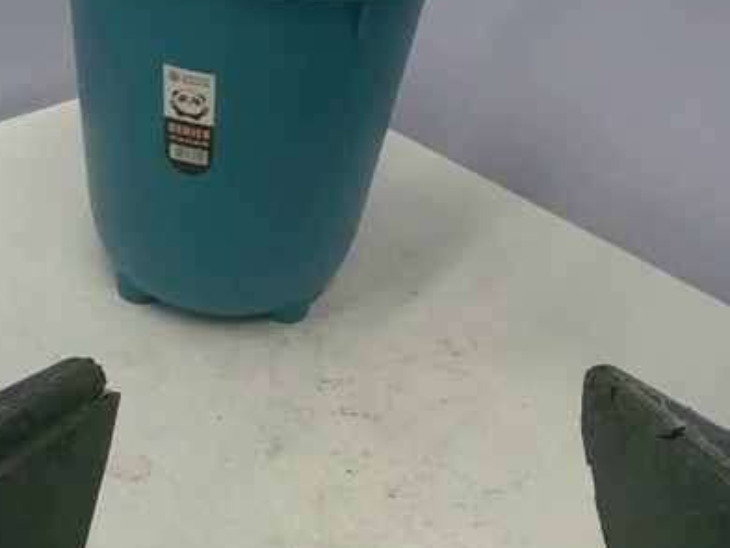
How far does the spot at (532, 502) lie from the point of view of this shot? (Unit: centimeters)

52.4 cm

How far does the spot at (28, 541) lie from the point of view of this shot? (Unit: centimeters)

11.4 cm

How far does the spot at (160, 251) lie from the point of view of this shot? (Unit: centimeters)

54.1 cm

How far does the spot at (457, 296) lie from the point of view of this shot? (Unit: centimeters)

68.1 cm

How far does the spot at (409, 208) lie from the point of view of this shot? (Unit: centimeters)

77.8 cm

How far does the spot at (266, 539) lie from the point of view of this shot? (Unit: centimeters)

46.6 cm

